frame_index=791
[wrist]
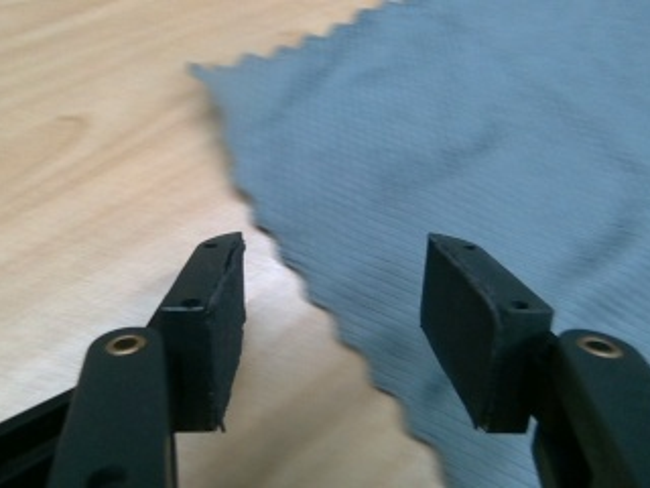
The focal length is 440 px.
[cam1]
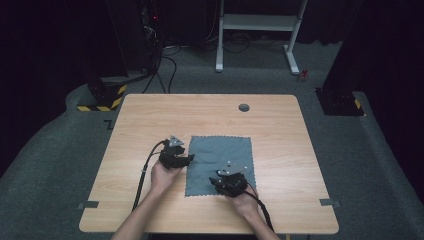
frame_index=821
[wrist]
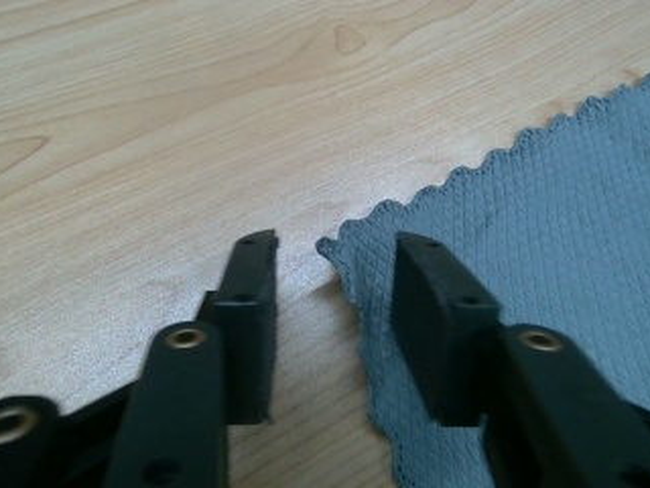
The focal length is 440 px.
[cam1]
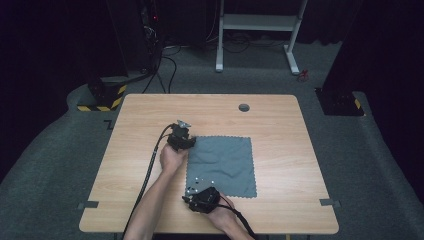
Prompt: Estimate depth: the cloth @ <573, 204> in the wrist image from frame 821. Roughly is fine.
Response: 13 centimeters.

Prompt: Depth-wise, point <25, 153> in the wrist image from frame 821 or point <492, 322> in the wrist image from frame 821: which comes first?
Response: Point <492, 322> in the wrist image from frame 821.

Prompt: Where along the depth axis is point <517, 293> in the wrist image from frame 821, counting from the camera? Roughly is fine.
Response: 10 centimeters.

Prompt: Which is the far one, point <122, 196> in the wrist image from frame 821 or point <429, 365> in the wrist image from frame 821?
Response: Point <122, 196> in the wrist image from frame 821.

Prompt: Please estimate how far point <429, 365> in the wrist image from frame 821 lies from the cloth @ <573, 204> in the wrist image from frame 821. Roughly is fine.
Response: 8 centimeters.

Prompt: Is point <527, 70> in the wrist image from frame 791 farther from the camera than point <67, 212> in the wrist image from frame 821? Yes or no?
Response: Yes.

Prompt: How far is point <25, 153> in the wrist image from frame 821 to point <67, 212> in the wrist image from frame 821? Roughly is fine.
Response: 3 centimeters.

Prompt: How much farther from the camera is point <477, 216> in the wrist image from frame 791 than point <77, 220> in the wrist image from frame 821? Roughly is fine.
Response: 2 centimeters.

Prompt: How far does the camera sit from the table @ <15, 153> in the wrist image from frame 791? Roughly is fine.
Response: 13 centimeters.

